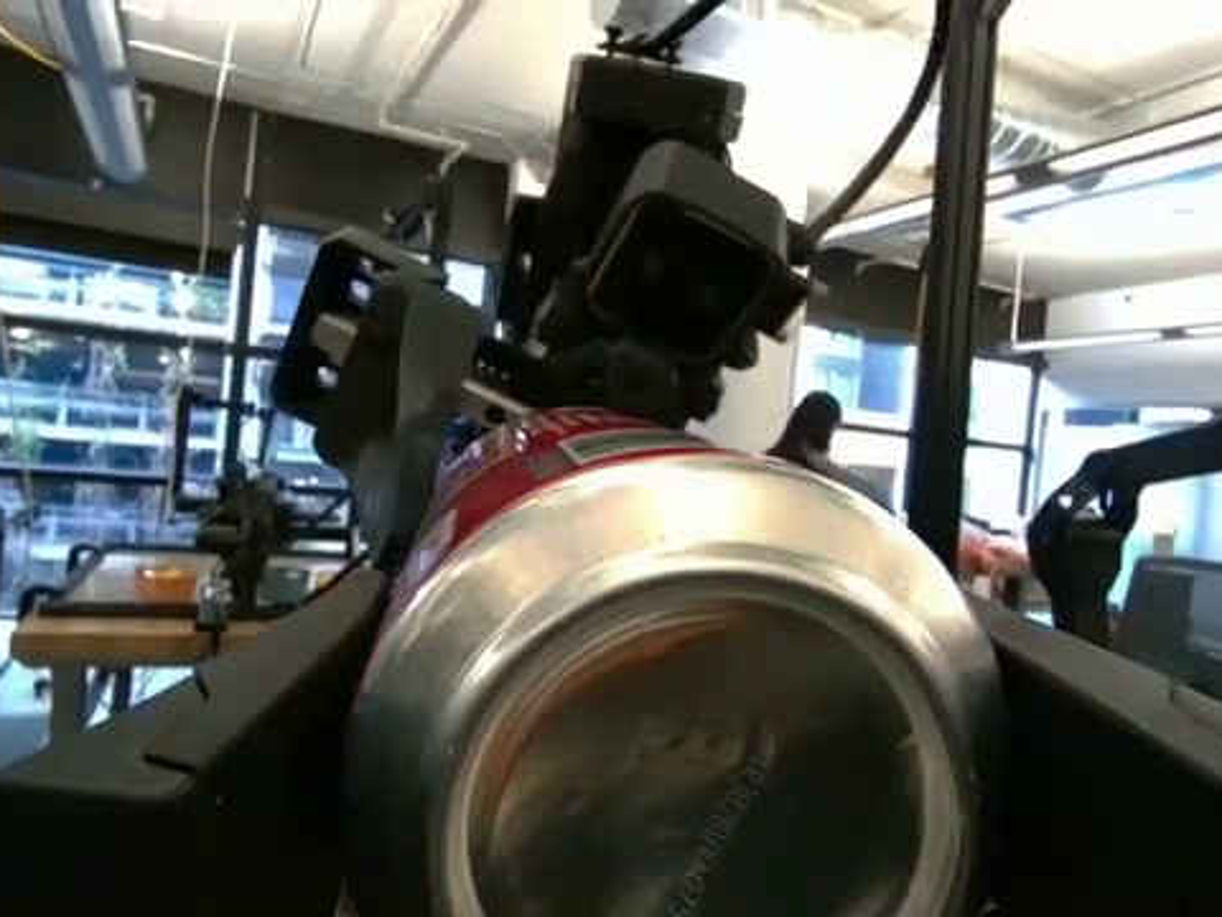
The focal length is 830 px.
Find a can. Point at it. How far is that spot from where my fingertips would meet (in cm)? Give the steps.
Where the fingertips would meet: at (646, 611), depth ≈ 11.0 cm
Can: at (673, 727), depth ≈ 7.2 cm
Forward = object depth - fingertip depth = 7.2 - 11.0 = -3.8 cm
Right of the fingertips ≈ -0.1 cm
Down from the fingertips ≈ 0.4 cm
Distance = sqrt(forward^2 + right^2 + down^2) = sqrt((-3.8)^2 + (-0.1)^2 + 0.4^2) = 3.8 cm
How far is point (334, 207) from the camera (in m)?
4.66
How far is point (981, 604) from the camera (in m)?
0.09
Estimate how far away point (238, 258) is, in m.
4.44
